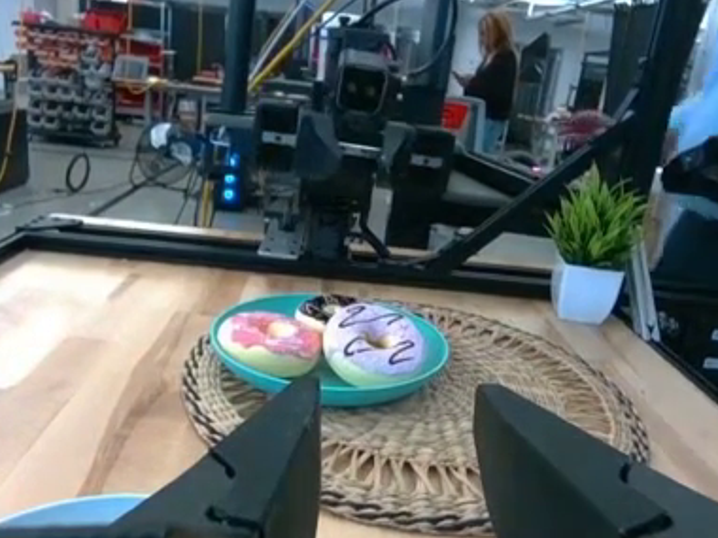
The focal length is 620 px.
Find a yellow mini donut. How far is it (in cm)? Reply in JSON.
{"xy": [263, 338], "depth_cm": 44.7}
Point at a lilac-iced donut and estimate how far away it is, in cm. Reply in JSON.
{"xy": [373, 335], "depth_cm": 45.4}
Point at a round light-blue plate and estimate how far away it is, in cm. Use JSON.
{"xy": [342, 395], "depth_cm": 39.0}
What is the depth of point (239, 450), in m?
0.076
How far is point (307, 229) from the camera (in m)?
0.606
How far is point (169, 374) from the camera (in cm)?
41.9
